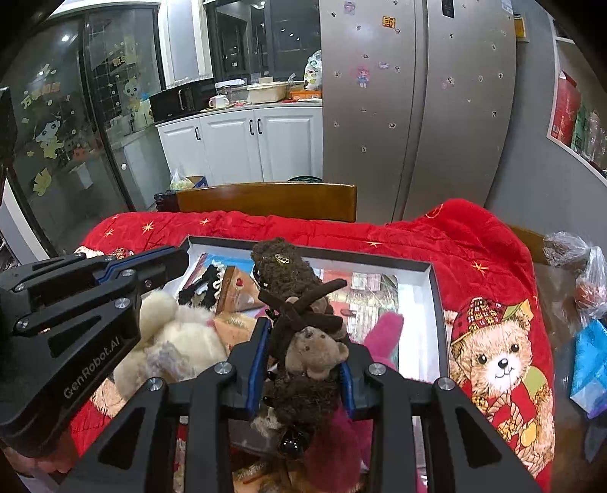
Query: i need the depth for the pink plush at (383, 330)
[cm]
Result: 17.3
Query: Please determine whether the spot at (404, 140) is closer to the camera than the red blanket at (474, 243).
Result: No
Query: What is the direct line distance between the tray at (436, 303) and the red blanket at (474, 243) in cm?
Result: 18.1
Query: Next, the distance between the pink plush at (383, 330) and the spot at (304, 242). [cm]
Result: 18.0
Query: I need to know if the tray at (436, 303) is closer than 50 cm to the camera.
Result: Yes
Query: Tell me whether the spot at (243, 193) is closer to the camera than the spot at (320, 134).
Result: Yes
